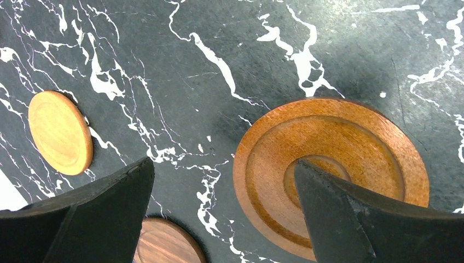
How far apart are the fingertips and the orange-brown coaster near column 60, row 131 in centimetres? approx. 19.0 cm
